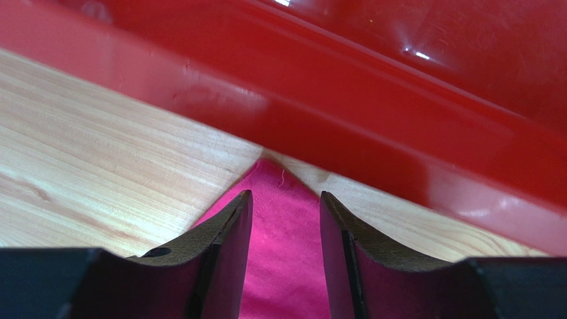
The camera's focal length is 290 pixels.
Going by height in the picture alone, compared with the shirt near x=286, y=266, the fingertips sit higher.
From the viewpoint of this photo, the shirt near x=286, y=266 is 7.7 inches away.
